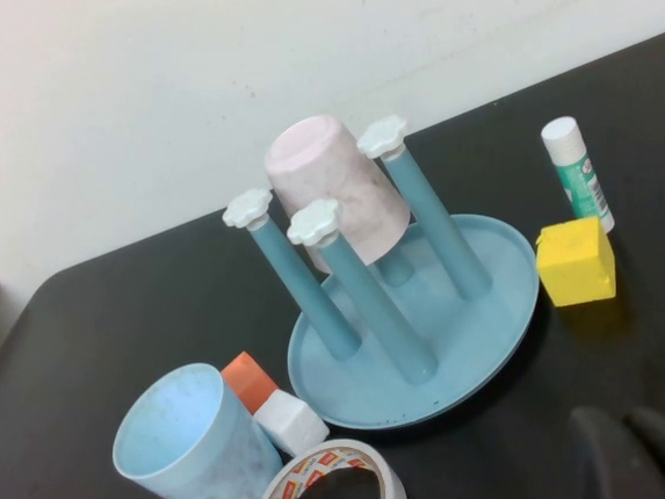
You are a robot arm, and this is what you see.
**Question:** Is the spot at pixel column 16, row 299 or the spot at pixel column 114, row 82 the nearer one?
**Answer:** the spot at pixel column 114, row 82

**Question:** Need the closer of the spot at pixel column 190, row 234 and the spot at pixel column 506, row 288 to the camera.
**Answer:** the spot at pixel column 506, row 288

**Question:** Does the spot at pixel column 38, row 266 appear closer to the camera than the spot at pixel column 563, row 161 in this picture? Write 1 for yes and 0 for no.
**Answer:** 0

**Question:** What depth does the camera see the spot at pixel column 443, row 157 at?
**Answer:** 57.0 cm

